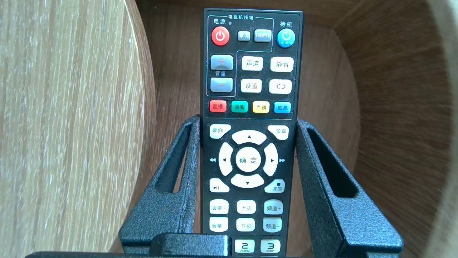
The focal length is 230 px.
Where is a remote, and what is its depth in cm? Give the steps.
Position in the image: (252, 38)
Opposite edges: (200, 129), (294, 135)
Apparent size = sqrt((294 - 200)^2 + (135 - 129)^2) = 94 px
Physical size: about 4.5 cm
Distance = focal length * physical size / apparent size = 230 * 4.5 / 94 = 11.0 cm
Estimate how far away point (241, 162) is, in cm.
11.5
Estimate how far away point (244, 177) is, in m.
0.115
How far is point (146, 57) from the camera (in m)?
0.154
